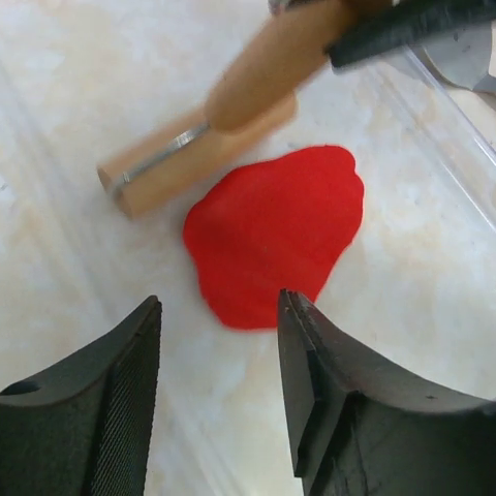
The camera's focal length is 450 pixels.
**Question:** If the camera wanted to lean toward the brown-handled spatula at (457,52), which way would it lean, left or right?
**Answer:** right

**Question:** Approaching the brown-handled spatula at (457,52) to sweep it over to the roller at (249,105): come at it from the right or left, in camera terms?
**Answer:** right

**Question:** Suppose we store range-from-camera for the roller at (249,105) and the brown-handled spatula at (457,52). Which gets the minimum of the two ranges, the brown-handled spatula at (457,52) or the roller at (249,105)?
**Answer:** the roller

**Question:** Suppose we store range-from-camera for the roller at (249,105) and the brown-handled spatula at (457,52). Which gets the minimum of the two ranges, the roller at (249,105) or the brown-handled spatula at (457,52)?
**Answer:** the roller

